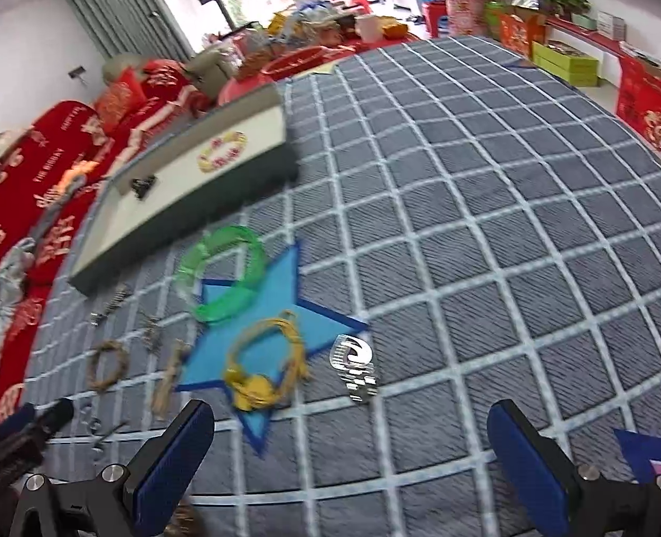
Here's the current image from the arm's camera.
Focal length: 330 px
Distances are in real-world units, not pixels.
measured distance pixel (516, 67) to pixel (444, 337): 14.5in
pixel (444, 337) camera depth: 5.8in
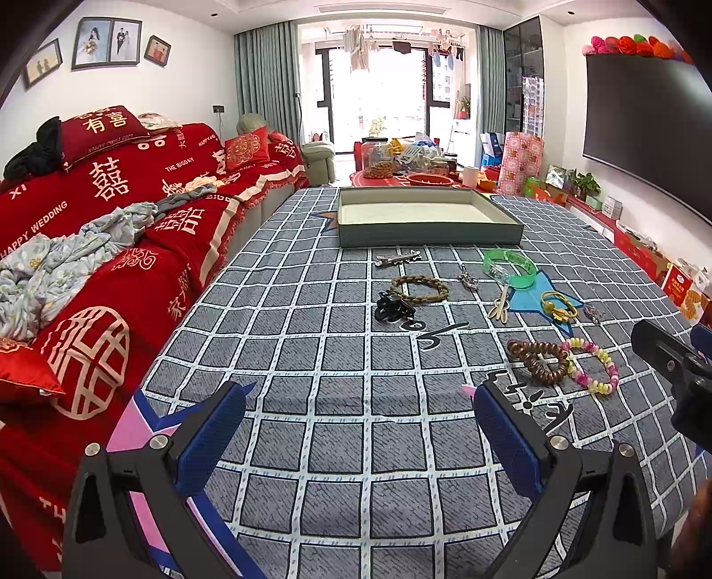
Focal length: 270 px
measured distance pixel (390, 322) to pixel (442, 76): 204.2in
pixel (551, 149) camera depth: 77.1in
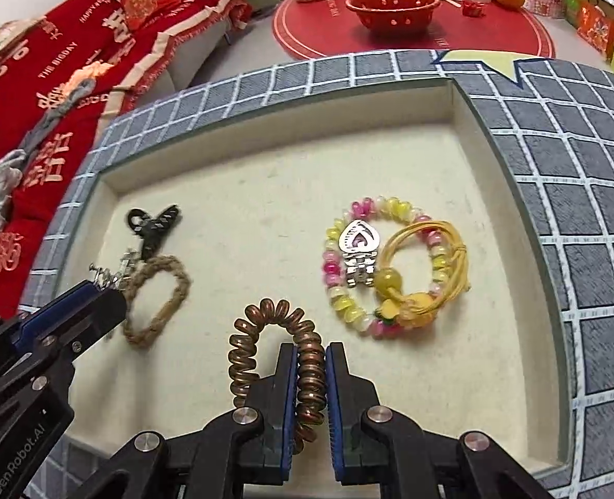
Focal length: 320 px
measured distance pixel (232, 70) to pixel (264, 315): 69.9in
pixel (110, 172) camera depth: 9.2in
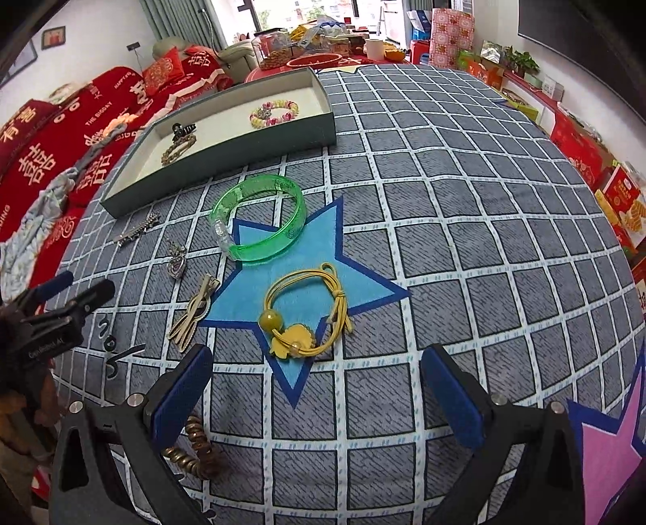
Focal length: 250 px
measured distance pixel (117, 307) to pixel (198, 120): 13.0in
pixel (198, 120) camera depth: 12.7in
